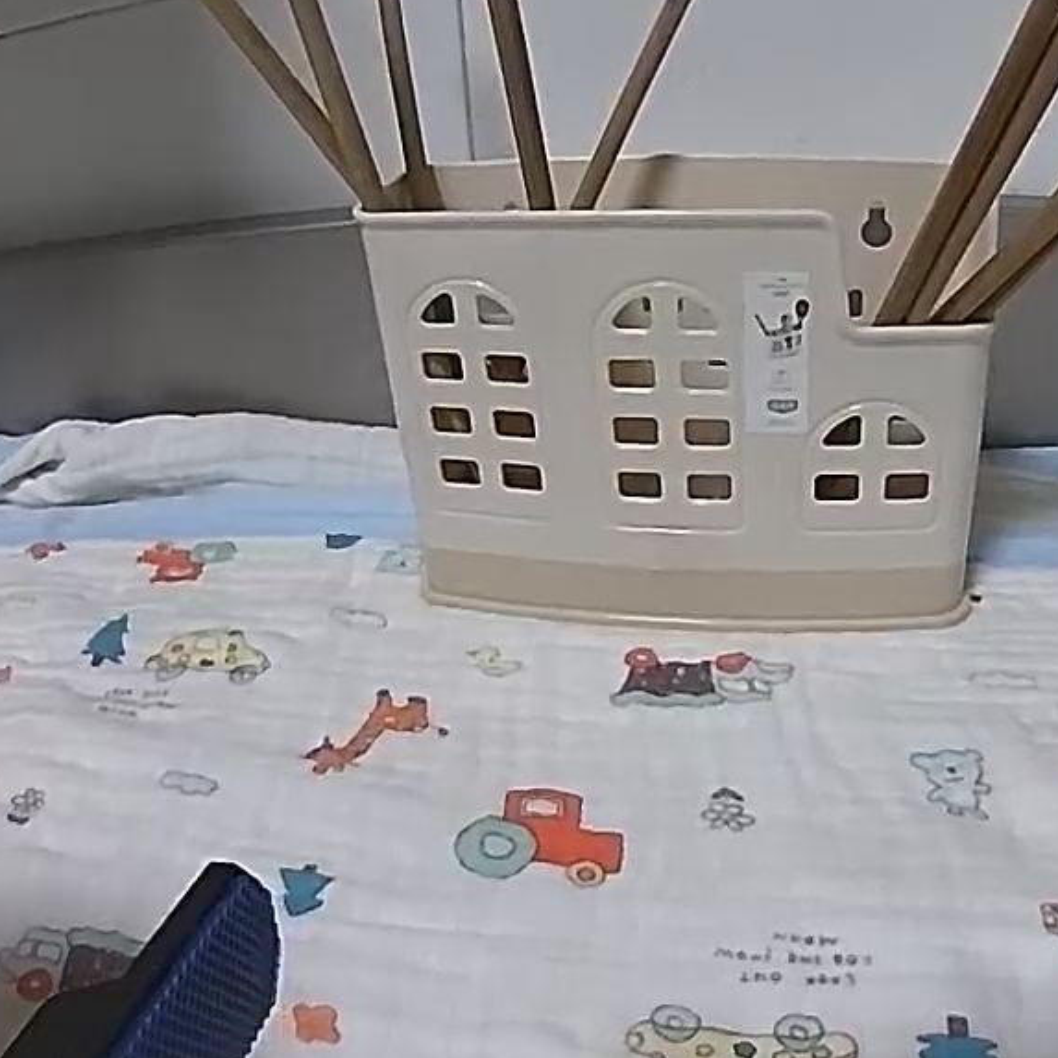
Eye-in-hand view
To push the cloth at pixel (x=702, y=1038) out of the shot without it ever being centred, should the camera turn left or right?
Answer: left
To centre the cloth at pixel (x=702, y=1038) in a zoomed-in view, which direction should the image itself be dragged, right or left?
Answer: left
